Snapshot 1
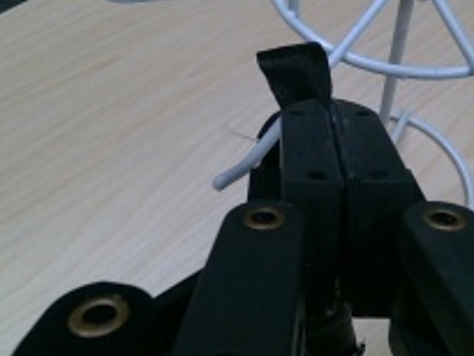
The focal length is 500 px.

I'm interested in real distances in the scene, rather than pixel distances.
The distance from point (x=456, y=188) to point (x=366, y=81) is 10.9 cm.
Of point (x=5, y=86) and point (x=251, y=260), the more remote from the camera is point (x=5, y=86).
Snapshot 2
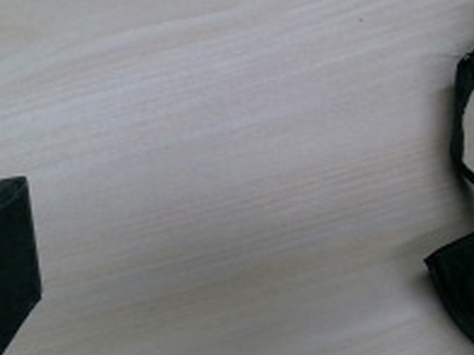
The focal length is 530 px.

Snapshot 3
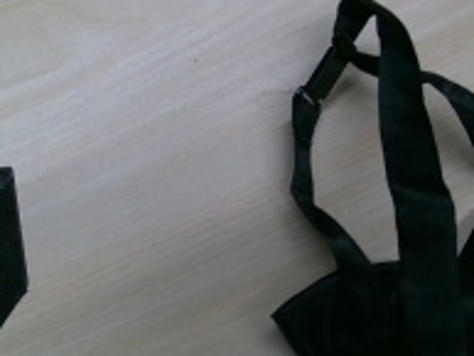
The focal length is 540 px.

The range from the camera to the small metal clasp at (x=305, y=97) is 18.0 cm.
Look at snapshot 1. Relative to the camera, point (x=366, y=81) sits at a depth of 38.3 cm.
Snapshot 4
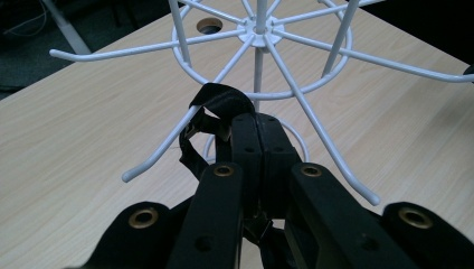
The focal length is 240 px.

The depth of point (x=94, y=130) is 34.5 cm.
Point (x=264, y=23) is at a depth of 13.7 cm.
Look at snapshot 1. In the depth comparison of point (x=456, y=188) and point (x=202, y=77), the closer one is point (x=456, y=188).
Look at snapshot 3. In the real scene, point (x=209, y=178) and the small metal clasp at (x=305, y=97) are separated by 4.2 cm, point to point.
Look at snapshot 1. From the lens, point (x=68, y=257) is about 34.7 cm away.
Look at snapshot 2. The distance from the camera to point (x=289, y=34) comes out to 19.3 cm.
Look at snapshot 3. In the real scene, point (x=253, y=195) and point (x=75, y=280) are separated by 6.5 cm, point to point.
